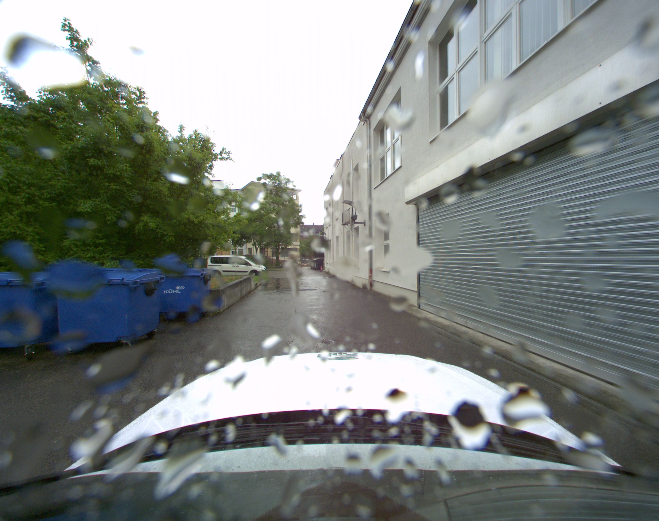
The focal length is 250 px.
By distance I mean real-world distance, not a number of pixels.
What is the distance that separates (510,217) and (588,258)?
1358 millimetres

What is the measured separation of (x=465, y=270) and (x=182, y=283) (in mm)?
6610

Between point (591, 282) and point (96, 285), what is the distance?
732 centimetres

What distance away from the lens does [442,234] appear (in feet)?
20.8

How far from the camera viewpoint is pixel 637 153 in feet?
9.02

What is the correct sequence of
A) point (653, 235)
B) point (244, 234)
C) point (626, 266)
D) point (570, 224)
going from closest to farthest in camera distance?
point (653, 235) < point (626, 266) < point (570, 224) < point (244, 234)

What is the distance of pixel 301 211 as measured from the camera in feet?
133

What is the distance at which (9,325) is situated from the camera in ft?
12.5

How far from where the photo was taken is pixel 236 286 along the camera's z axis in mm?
8943

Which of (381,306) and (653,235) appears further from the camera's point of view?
(381,306)

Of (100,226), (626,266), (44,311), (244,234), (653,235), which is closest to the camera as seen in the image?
(653,235)

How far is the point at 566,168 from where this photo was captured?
3440 mm

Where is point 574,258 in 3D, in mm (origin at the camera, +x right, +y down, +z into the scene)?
(3336, -1, 3414)

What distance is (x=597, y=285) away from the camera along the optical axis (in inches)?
123

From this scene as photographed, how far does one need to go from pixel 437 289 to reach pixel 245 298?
729cm

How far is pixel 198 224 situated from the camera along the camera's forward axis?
32.8 ft

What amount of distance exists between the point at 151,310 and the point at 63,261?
576 centimetres

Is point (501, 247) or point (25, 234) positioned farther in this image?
point (25, 234)

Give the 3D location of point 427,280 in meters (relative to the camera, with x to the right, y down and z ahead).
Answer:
(2.71, 0.62, 7.14)

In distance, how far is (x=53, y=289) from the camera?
161 inches

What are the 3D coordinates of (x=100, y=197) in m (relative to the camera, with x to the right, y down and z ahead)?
(-7.47, -1.94, 7.90)

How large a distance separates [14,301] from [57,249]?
5.16 m
